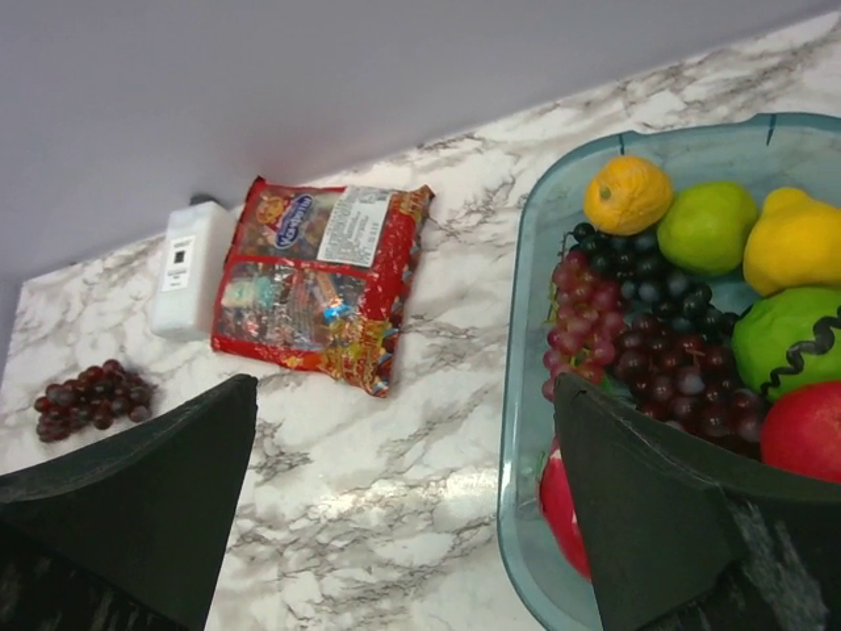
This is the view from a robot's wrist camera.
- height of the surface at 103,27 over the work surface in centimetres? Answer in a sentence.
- Its height is 25.1 cm.
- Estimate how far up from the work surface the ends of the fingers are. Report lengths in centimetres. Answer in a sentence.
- The tips are 31.7 cm up.
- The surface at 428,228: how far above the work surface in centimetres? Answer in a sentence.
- Its height is 0.0 cm.
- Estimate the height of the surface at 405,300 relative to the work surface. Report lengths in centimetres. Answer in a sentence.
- Its height is 0.0 cm.
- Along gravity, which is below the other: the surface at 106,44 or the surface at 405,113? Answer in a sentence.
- The surface at 405,113 is lower.
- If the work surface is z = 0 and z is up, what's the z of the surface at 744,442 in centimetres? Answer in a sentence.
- It's 5.4 cm up.
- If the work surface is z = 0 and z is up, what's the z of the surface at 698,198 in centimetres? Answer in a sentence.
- It's 6.8 cm up.
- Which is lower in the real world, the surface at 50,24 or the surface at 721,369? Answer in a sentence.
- The surface at 721,369 is lower.
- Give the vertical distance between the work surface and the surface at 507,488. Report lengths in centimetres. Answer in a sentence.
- Its height is 8.4 cm.
